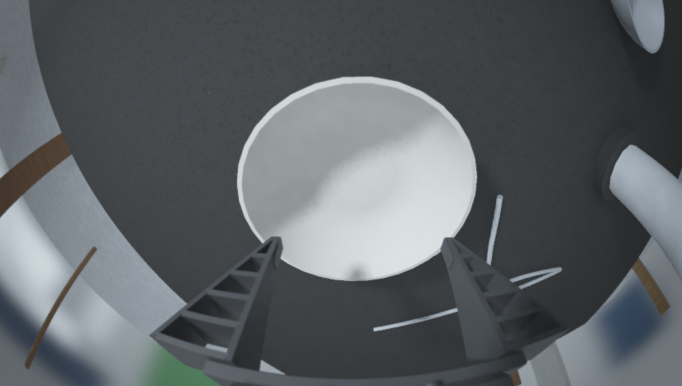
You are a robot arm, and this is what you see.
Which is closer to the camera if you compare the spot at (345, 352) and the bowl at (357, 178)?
the bowl at (357, 178)
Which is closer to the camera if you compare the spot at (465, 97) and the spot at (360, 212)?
the spot at (465, 97)
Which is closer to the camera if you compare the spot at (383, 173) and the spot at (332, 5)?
the spot at (332, 5)
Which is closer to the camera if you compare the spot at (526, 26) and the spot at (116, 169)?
the spot at (526, 26)
